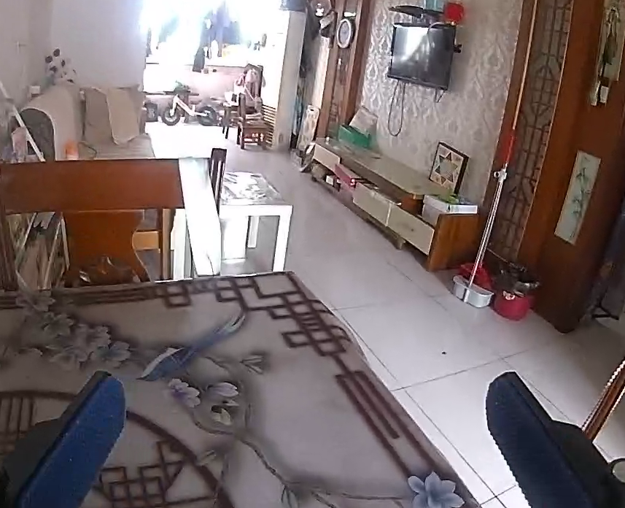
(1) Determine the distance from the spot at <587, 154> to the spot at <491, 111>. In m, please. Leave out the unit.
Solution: 0.762
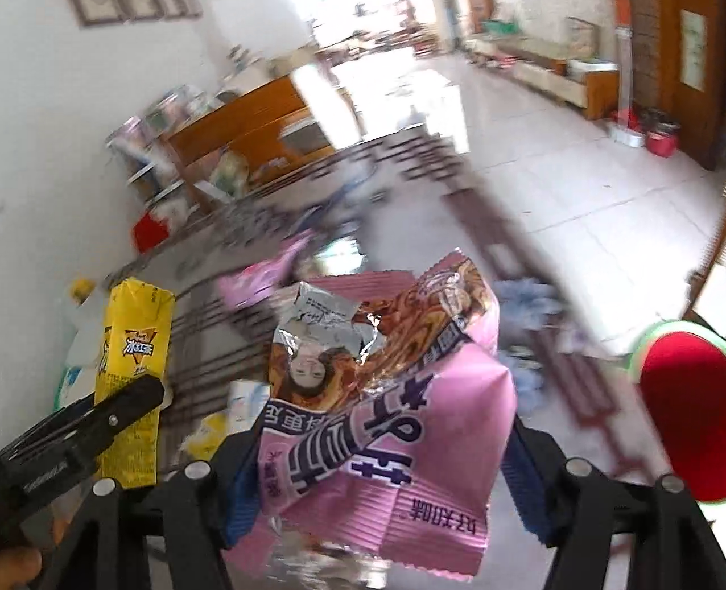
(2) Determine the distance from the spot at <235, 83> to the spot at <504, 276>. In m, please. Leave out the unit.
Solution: 2.478
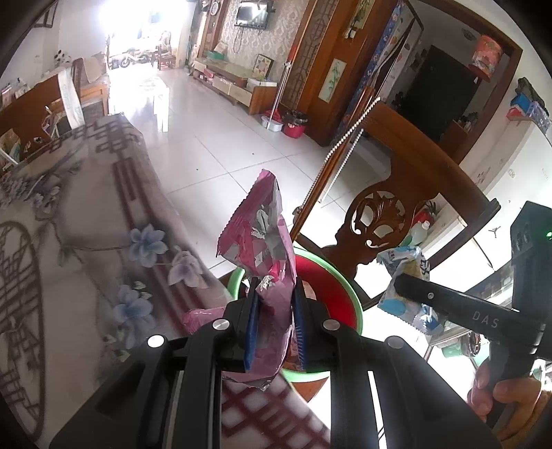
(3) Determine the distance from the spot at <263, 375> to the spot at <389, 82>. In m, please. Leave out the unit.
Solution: 3.051
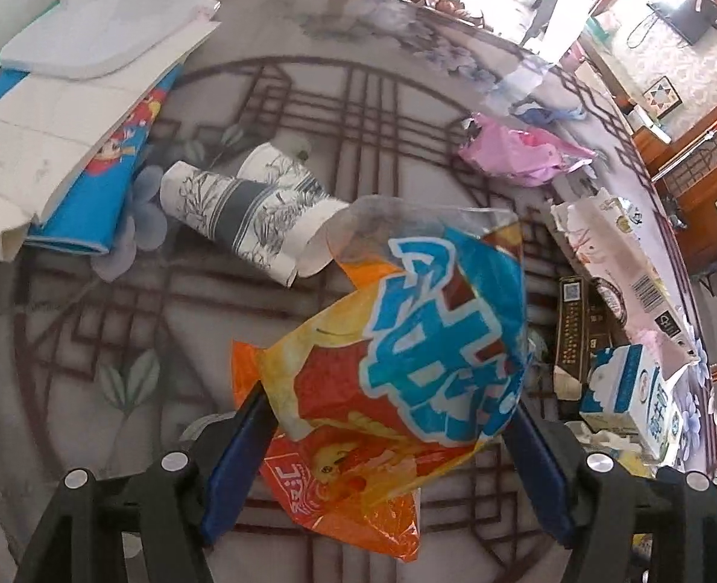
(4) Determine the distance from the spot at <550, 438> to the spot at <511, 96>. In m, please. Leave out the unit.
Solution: 0.409
